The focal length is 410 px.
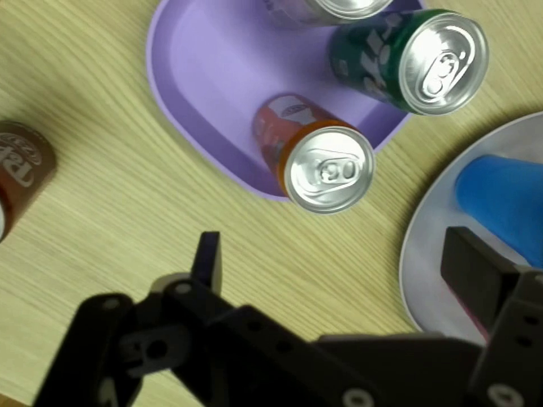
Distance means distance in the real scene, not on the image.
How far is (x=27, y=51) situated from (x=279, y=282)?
27.4 cm

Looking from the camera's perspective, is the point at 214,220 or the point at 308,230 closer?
the point at 214,220

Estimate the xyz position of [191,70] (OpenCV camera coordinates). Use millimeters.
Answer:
(-59, -97, 299)

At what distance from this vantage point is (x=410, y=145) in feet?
1.19

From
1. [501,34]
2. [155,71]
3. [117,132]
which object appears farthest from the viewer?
[501,34]

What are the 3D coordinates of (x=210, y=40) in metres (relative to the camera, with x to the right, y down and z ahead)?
(-0.044, -0.117, 0.294)

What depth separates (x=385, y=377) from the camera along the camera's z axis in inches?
3.29

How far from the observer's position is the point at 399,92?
0.23 m

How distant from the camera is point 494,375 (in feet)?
0.24

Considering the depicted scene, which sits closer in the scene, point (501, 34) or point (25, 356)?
point (501, 34)

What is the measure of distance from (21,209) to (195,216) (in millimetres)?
137

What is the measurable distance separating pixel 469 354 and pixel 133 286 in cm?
31.7

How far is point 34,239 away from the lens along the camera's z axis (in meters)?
0.33

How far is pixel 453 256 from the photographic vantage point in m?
0.16

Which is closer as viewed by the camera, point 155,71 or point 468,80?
point 468,80

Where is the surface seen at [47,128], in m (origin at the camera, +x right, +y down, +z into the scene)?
(-0.164, -0.055, 0.296)

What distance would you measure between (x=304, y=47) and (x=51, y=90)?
186mm

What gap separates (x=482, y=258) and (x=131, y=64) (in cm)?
25.7

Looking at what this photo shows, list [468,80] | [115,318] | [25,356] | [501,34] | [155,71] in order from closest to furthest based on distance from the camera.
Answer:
[115,318] < [468,80] < [155,71] < [501,34] < [25,356]

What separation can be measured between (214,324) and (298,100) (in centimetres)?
22.0

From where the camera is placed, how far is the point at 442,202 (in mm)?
384

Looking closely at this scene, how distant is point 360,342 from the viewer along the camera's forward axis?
93 millimetres

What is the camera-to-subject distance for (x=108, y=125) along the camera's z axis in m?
0.30
